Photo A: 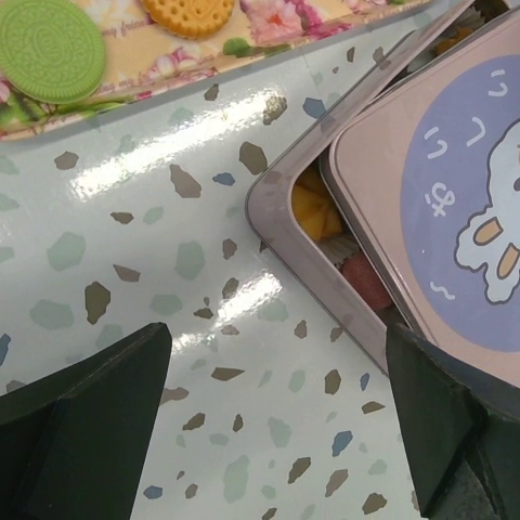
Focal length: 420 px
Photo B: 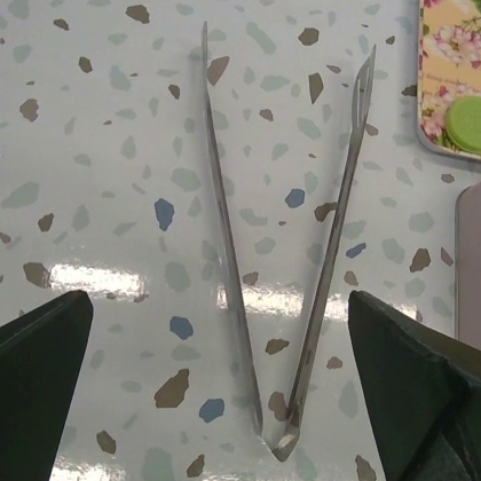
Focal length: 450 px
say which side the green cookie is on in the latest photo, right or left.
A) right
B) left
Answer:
A) right
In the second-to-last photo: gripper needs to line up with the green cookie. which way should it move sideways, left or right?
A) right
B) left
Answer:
B) left
